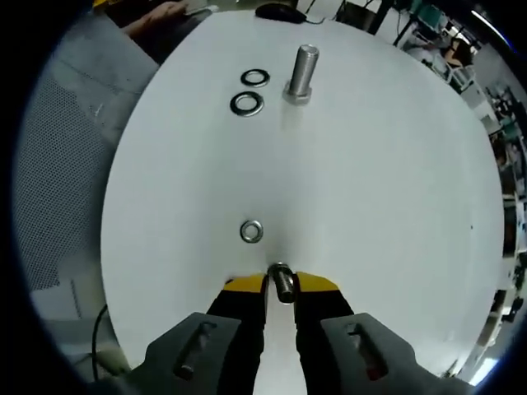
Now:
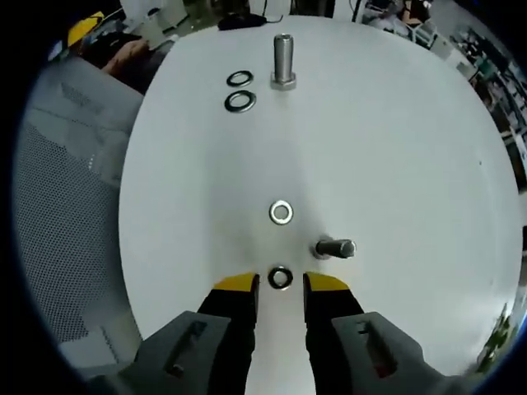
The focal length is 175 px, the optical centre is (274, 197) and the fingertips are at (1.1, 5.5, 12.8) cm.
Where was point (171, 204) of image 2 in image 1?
[156, 191]
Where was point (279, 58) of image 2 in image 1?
[299, 71]
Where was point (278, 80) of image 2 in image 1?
[292, 92]
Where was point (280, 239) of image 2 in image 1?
[245, 255]
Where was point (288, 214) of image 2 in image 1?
[258, 234]
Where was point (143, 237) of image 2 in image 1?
[126, 214]
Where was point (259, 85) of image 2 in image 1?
[272, 92]
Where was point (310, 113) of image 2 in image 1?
[314, 136]
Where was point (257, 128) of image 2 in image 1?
[256, 137]
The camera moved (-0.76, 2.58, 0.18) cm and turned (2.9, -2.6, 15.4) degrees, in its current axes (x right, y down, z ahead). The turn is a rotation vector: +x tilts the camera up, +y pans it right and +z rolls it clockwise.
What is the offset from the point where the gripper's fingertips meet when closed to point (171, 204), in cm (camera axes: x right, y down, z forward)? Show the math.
In image 1: (156, 191)
Lens distortion: too large to triangulate
Estimated depth ~ 14.5 cm
Right of the camera ~ -9.8 cm
Down from the camera ~ 0.7 cm
From the fingertips = (right, down, depth) - fingertips = (-9.8, 0.7, 14.5) - (1.1, 5.5, 12.8) = (-10.9, -4.8, 1.7) cm
Would closing now pinch that exact spot? no
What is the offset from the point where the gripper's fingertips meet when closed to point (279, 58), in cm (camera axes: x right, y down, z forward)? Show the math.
In image 1: (299, 71)
Lens distortion: too large to triangulate
Estimated depth ~ 13.8 cm
Right of the camera ~ 0.5 cm
Down from the camera ~ -14.2 cm
From the fingertips = (right, down, depth) - fingertips = (0.5, -14.2, 13.8) - (1.1, 5.5, 12.8) = (-0.6, -19.7, 1.0) cm
Would closing now pinch that exact spot? no
